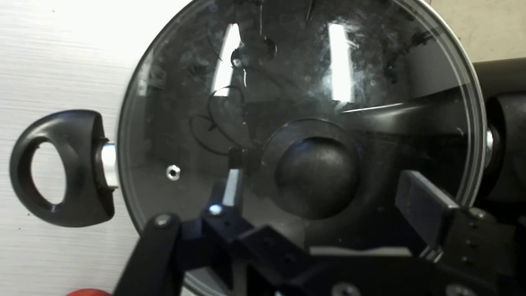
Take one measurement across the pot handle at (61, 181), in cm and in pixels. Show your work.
True size ≈ 7.8 cm
Endpoints: (51, 114), (68, 226)
Size in pixels = √((68 - 51)² + (226 - 114)²) = 113 px
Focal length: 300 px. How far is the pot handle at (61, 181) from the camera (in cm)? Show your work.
Depth = focal length · true size / size in pixels = 300 · 7.8 / 113 = 20.7 cm
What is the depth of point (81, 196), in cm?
21.0
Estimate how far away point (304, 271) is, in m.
0.080
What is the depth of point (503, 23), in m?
1.211
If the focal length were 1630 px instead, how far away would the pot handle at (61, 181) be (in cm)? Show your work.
Depth = focal length · true size / size in pixels = 1630 · 7.8 / 113 = 112.5 cm
